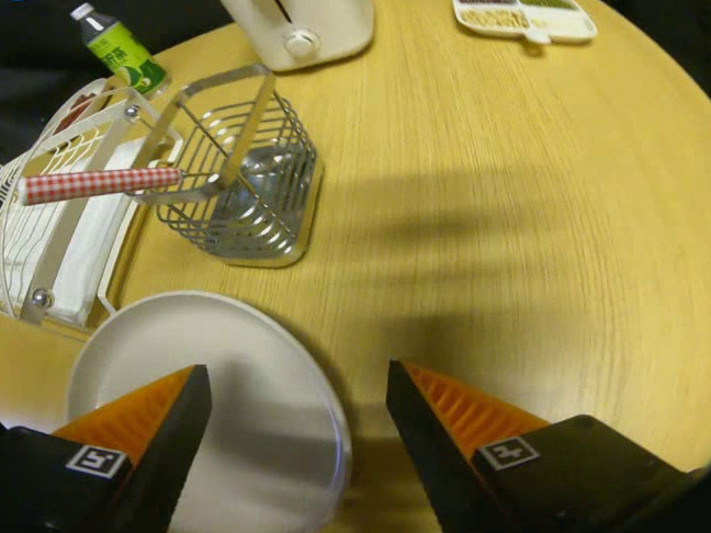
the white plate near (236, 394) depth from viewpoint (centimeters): 18.8
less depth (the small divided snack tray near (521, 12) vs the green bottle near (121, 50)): small divided snack tray
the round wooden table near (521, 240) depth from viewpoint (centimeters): 19.3
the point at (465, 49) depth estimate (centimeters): 27.2
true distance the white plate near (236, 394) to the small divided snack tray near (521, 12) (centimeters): 46.4
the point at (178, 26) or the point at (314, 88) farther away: point at (178, 26)
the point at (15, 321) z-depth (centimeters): 28.9
